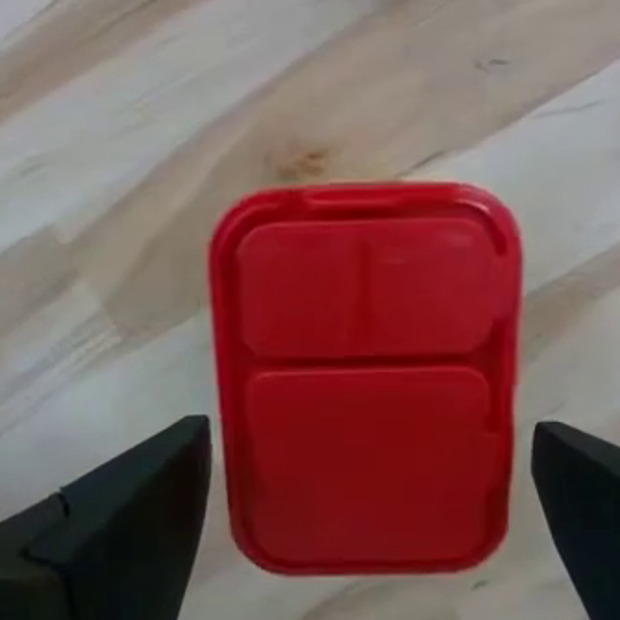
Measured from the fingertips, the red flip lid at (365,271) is 3.3 cm away.
